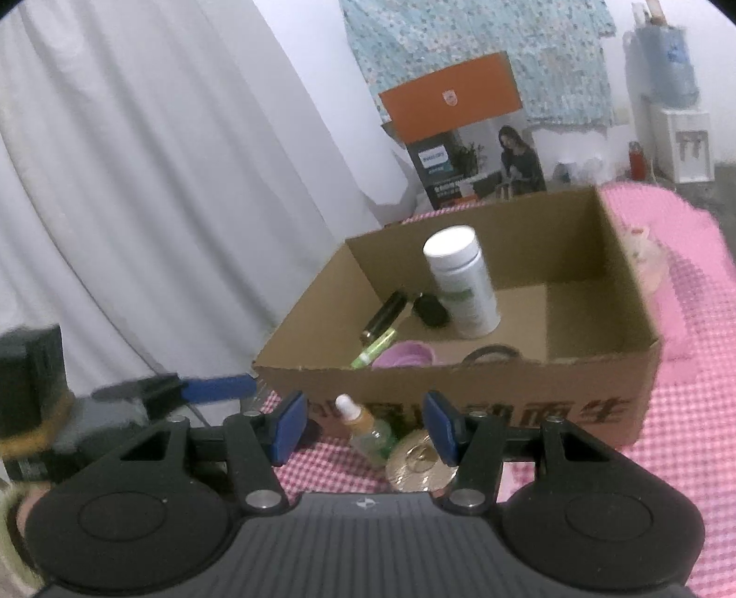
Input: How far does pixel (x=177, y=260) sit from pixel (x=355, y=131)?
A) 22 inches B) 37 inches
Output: B)
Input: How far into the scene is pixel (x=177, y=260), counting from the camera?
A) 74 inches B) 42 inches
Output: B)
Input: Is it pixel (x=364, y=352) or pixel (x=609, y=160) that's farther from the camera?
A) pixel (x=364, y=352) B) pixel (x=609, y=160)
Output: B)
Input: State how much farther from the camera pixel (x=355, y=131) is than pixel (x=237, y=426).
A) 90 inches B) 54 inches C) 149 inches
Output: B)
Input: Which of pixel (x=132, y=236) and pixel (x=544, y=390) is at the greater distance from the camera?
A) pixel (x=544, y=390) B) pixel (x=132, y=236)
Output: B)
